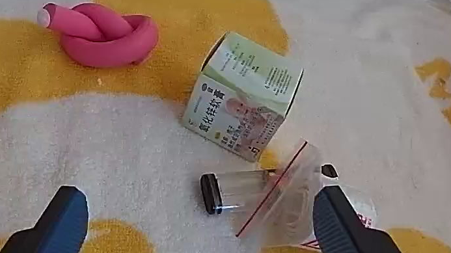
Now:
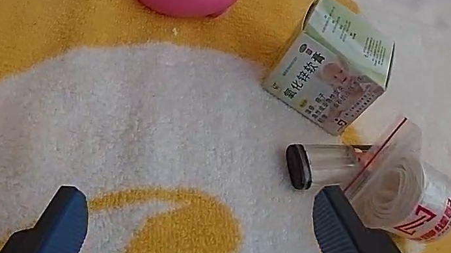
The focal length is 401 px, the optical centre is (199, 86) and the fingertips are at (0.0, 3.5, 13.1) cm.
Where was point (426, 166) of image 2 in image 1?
[350, 183]
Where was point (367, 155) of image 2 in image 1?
[274, 179]
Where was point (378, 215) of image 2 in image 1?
[288, 233]
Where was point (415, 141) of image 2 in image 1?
[316, 162]
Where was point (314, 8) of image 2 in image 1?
[217, 49]
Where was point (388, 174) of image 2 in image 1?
[293, 195]
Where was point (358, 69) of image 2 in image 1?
[257, 101]
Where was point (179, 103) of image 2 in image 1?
[101, 145]
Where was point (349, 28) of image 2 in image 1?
[252, 62]
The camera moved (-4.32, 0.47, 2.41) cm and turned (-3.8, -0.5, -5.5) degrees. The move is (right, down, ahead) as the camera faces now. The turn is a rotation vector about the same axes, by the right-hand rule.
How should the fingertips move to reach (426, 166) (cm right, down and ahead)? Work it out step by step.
Match in image 1: (350, 183)
Lens distortion: too large to triangulate
Depth ≈ 15.9 cm
Right of the camera ≈ 10.3 cm
Down from the camera ≈ 3.6 cm
Offset = (right, down, depth) - fingertips = (10.3, 3.6, 15.9) - (0.0, 3.5, 13.1) = (10.3, 0.1, 2.8) cm
Between the fingers? no
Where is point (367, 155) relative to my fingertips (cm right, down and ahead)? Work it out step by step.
Match in image 1: (274, 179)
Lens distortion: too large to triangulate
Depth ≈ 18.8 cm
Right of the camera ≈ 8.5 cm
Down from the camera ≈ 3.5 cm
Offset = (right, down, depth) - fingertips = (8.5, 3.5, 18.8) - (0.0, 3.5, 13.1) = (8.5, 0.0, 5.7) cm
Between the fingers? no
